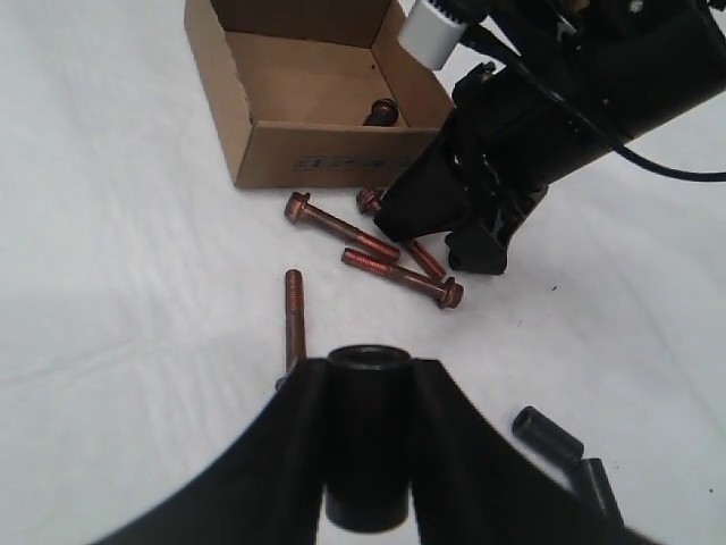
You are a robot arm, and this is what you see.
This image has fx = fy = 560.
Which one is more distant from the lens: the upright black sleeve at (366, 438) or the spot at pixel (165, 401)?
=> The spot at pixel (165, 401).
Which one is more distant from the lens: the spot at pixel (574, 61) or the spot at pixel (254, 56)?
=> The spot at pixel (254, 56).
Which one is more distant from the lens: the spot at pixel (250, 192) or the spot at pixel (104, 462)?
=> The spot at pixel (250, 192).
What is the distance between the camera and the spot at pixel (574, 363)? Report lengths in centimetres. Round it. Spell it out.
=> Thirty-five centimetres.
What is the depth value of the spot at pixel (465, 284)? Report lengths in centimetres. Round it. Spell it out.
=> Thirty-five centimetres.
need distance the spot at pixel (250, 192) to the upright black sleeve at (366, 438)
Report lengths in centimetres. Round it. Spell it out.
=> Twenty-four centimetres.
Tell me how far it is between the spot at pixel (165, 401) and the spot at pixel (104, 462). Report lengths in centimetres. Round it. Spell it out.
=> Three centimetres.
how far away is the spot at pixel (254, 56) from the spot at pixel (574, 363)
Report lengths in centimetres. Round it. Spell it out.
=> Thirty centimetres.
